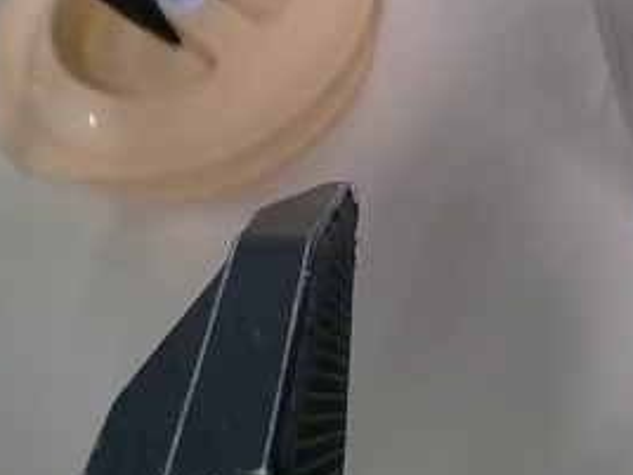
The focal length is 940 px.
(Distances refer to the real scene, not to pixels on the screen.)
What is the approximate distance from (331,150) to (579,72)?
2.93 inches

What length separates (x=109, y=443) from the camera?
0.213 feet

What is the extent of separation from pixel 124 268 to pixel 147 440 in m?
0.21

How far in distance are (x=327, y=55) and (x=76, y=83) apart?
8.0 cm

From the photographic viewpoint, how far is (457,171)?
25.6 cm

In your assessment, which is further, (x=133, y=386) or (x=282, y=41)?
(x=282, y=41)

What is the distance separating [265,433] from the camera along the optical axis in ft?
0.20

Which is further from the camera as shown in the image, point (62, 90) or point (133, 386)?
point (62, 90)

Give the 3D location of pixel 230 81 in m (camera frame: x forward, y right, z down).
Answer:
(0.282, -0.025, -0.047)

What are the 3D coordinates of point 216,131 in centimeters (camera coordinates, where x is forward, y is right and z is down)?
(27.7, -2.9, -3.2)

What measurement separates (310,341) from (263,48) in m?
0.22

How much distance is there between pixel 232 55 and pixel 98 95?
0.139 feet

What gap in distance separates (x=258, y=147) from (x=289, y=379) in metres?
0.21

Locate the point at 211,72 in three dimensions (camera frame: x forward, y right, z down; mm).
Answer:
(286, -31, -51)

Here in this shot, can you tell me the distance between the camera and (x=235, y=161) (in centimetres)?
27.5

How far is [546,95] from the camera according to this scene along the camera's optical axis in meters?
0.26

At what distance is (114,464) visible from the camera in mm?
64

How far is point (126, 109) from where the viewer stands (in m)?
0.29

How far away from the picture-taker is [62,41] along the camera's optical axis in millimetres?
303

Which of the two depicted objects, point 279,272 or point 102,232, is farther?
point 102,232

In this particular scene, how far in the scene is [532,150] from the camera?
0.827ft
